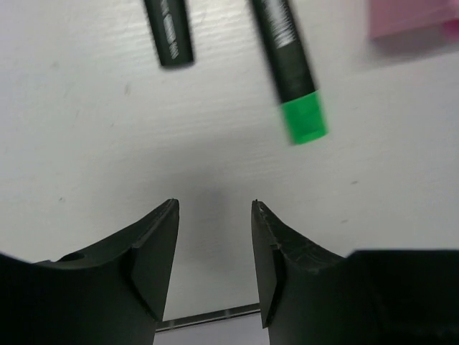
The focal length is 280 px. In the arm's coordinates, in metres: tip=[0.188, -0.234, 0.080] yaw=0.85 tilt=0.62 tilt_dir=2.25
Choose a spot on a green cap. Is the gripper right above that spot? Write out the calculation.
Green cap: pixel (305, 121)
Where the gripper would land: (207, 172)
Offset right in the image ~ 0.068 m
Offset up in the image ~ 0.040 m
Image right, in the arm's axes = (cos(yaw), sin(yaw)) = (cos(0.85), sin(0.85)) = (0.660, 0.751)
Image up, in the arm's axes = (-sin(yaw), cos(yaw)) = (-0.751, 0.660)
Move = offset right * image right + offset up * image up = 0.068 * (0.660, 0.751) + 0.040 * (-0.751, 0.660) = (0.015, 0.077) m
New position = tip + move = (0.188, -0.234) + (0.015, 0.077) = (0.203, -0.157) m
Distance to move = sqrt(0.015**2 + 0.077**2) = 0.078 m
Lined up (within 0.02 m)? 0.078 >= 0.02, so no
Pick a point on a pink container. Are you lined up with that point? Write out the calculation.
Pink container: pixel (392, 17)
Where the gripper would land: (207, 172)
Offset right in the image ~ 0.111 m
Offset up in the image ~ 0.102 m
Image right, in the arm's axes = (cos(yaw), sin(yaw)) = (cos(0.85), sin(0.85)) = (0.660, 0.751)
Image up, in the arm's axes = (-sin(yaw), cos(yaw)) = (-0.751, 0.660)
Move = offset right * image right + offset up * image up = 0.111 * (0.660, 0.751) + 0.102 * (-0.751, 0.660) = (-0.003, 0.151) m
New position = tip + move = (0.188, -0.234) + (-0.003, 0.151) = (0.185, -0.083) m
Distance to move = sqrt((-0.003)**2 + 0.151**2) = 0.151 m
Lined up (within 0.02 m)? 0.151 >= 0.02, so no
